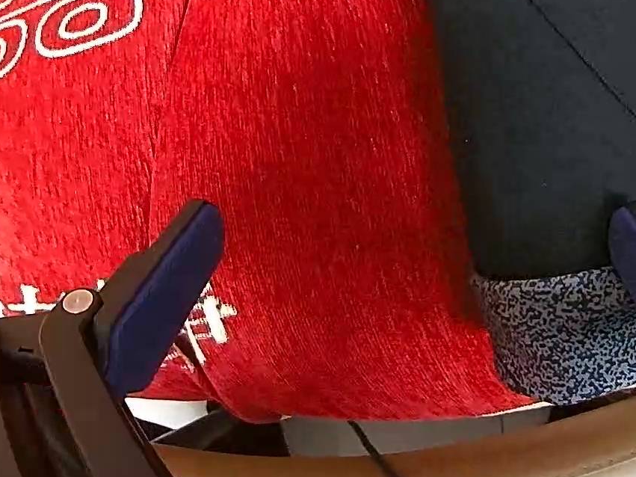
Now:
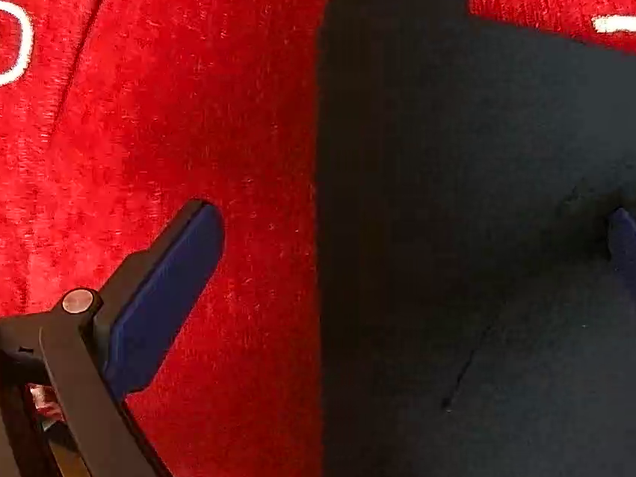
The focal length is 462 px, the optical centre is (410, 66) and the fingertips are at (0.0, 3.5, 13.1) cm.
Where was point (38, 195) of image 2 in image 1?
[160, 111]
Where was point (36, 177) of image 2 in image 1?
[157, 95]
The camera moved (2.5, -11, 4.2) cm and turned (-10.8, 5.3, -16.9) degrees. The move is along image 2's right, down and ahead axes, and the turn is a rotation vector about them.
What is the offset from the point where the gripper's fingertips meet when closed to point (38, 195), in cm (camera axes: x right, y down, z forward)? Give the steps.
Match in image 1: (160, 111)
Lens distortion: too large to triangulate
Estimated depth: about 14.2 cm
Right of the camera: about -15.7 cm
Down from the camera: about 5.5 cm
From the fingertips = (right, down, depth) - fingertips = (-15.7, 5.5, 14.2) - (0.0, 3.5, 13.1) = (-15.7, 2.0, 1.1) cm
Is that point where the fingertips would close? no
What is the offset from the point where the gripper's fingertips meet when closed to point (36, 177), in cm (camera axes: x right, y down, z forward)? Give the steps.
Match in image 1: (157, 95)
Lens distortion: too large to triangulate
Estimated depth: about 14.4 cm
Right of the camera: about -15.9 cm
Down from the camera: about 4.7 cm
From the fingertips = (right, down, depth) - fingertips = (-15.9, 4.7, 14.4) - (0.0, 3.5, 13.1) = (-15.9, 1.2, 1.3) cm
Is that point where the fingertips would close? no
